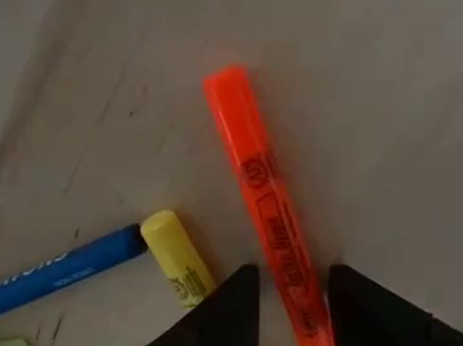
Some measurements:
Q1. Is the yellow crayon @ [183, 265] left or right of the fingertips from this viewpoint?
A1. left

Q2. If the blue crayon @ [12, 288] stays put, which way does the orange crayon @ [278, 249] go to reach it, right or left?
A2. left

